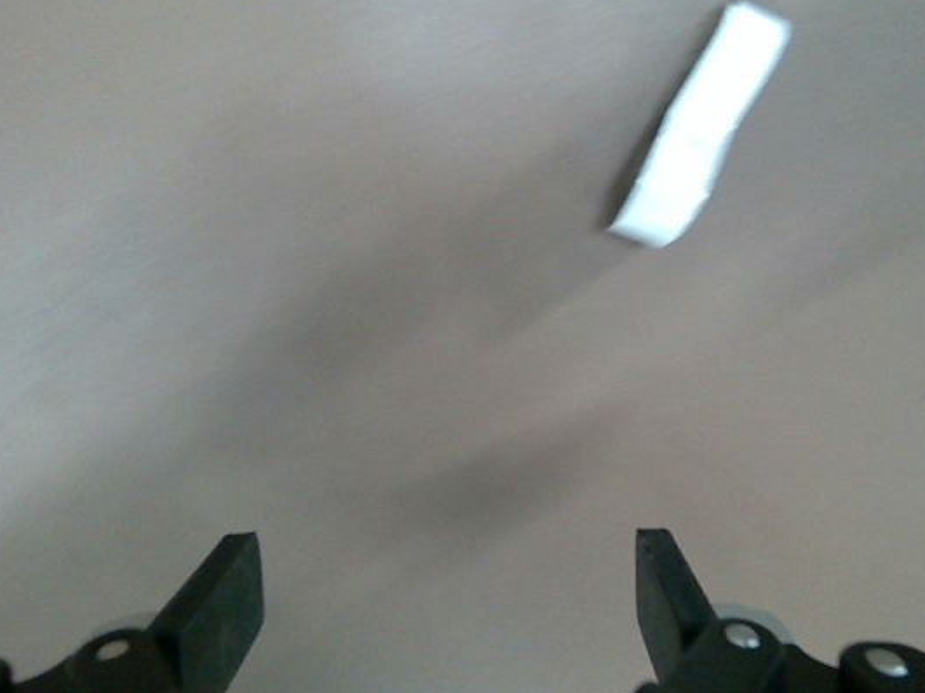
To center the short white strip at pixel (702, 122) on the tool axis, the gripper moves 7.3 cm to the right and 10.7 cm up.
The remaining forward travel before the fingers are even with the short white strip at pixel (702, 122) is 4.5 cm.
